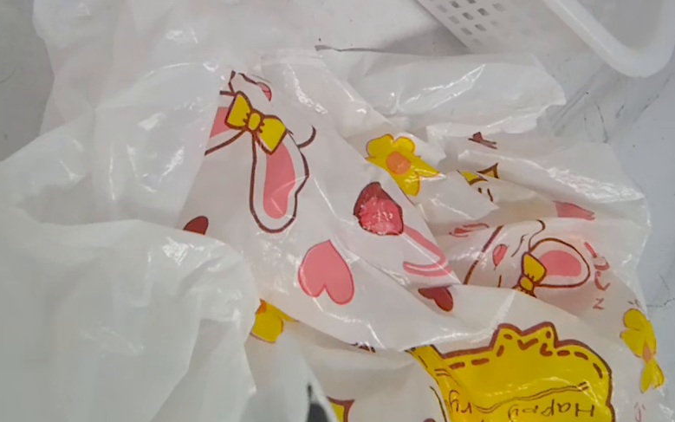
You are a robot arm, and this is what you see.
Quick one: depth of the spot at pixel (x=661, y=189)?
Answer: 18.4 in
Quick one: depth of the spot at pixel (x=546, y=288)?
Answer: 11.2 in
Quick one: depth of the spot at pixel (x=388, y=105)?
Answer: 11.5 in
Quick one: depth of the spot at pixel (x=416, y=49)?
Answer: 13.9 in
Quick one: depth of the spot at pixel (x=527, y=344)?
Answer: 10.2 in
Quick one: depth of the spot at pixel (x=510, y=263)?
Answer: 11.3 in
